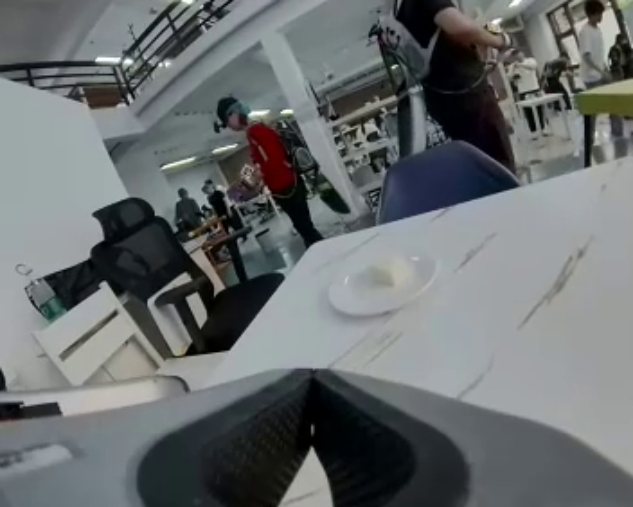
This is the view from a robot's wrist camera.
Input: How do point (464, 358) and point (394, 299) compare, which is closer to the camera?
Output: Point (464, 358).
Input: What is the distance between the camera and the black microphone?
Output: Black microphone not visible.
